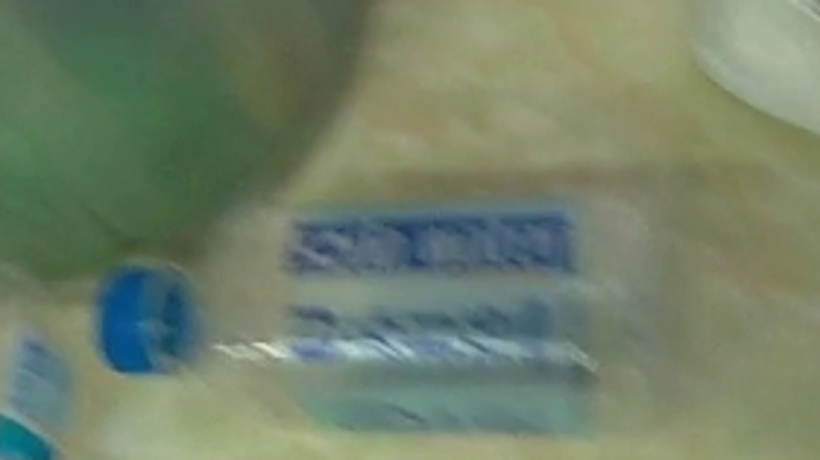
Before I pick it up, is the blue-capped bottle at (484, 314) wider than 4 inches? (yes/no)
no
Please, the length of the blue-capped bottle at (484, 314) (inches)? Number only.
6.6
Can you tell how far the blue-capped bottle at (484, 314) is from the camera (inches)? Number only.
11.2
